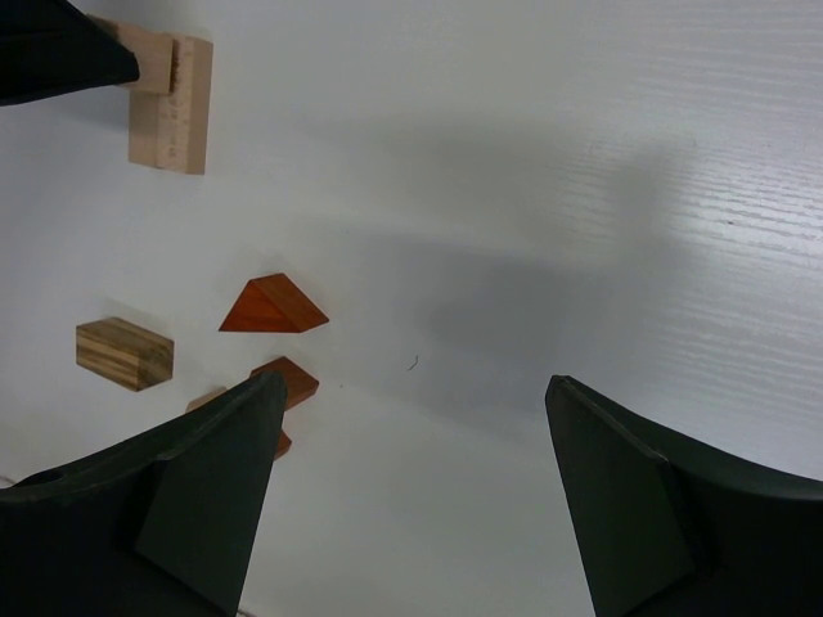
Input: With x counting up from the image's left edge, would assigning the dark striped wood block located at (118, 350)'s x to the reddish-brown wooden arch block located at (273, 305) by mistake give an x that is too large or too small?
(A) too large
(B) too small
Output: (B)
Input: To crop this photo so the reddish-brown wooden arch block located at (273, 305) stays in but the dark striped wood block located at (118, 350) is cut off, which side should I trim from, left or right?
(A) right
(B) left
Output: (B)
